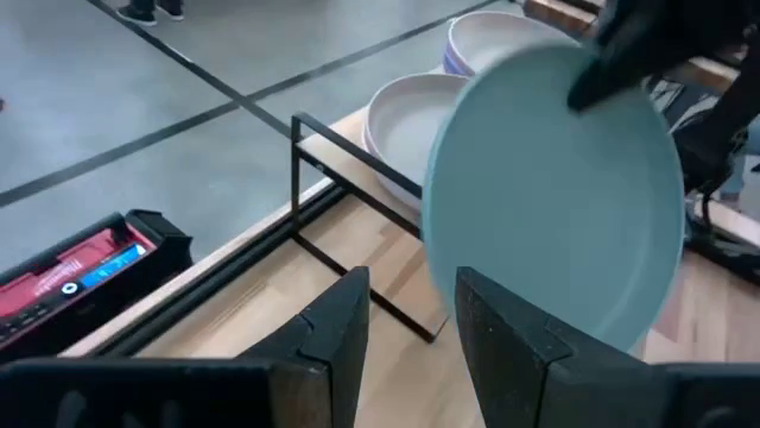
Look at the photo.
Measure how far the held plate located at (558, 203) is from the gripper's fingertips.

Approximately 16.4 centimetres

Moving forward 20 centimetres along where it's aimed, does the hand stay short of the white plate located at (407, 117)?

Yes

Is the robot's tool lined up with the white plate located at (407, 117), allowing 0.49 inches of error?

No

